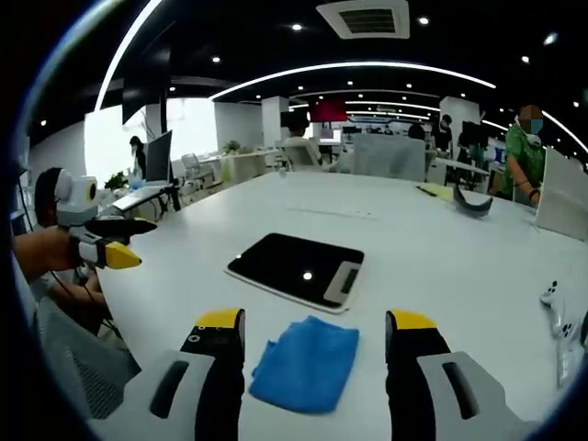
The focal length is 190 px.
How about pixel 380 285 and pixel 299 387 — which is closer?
pixel 299 387

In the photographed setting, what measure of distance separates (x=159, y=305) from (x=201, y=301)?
0.09m

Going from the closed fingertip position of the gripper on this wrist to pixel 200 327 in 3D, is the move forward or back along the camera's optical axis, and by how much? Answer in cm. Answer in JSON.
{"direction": "back", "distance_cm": 4.9}

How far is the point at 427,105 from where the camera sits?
15.092ft

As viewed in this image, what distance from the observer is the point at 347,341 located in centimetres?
19.2

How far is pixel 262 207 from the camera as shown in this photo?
65.2 cm

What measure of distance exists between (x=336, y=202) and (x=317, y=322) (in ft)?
1.57

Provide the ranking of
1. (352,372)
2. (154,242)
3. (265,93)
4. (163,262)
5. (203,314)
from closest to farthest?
(352,372) → (203,314) → (163,262) → (154,242) → (265,93)

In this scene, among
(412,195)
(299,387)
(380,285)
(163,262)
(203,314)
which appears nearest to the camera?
(299,387)

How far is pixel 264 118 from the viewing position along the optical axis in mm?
5577

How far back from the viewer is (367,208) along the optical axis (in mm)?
595

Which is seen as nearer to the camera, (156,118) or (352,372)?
(352,372)

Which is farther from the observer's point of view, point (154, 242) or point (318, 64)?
point (318, 64)

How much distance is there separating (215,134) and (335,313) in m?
5.70

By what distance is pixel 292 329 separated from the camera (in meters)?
0.21

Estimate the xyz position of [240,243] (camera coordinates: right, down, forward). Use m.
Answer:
(-0.151, 0.042, 0.437)

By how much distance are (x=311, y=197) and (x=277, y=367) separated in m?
0.62

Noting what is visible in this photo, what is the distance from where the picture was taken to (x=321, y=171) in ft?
6.58

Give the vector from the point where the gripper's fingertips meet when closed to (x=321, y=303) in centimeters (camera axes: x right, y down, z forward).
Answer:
(1.2, 5.7, 13.4)

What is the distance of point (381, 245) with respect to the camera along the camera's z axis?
395mm

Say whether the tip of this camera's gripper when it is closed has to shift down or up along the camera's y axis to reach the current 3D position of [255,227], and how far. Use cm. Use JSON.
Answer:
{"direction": "up", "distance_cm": 5.0}

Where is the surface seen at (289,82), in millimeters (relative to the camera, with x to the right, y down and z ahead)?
(-418, -3992, 4325)

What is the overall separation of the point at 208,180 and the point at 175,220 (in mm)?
3722

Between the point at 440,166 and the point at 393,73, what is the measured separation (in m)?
3.26

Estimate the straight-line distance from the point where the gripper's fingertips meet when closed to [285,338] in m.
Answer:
0.11

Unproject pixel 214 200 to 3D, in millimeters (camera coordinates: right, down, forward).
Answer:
(-391, -107, 772)

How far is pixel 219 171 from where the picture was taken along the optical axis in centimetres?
399.4
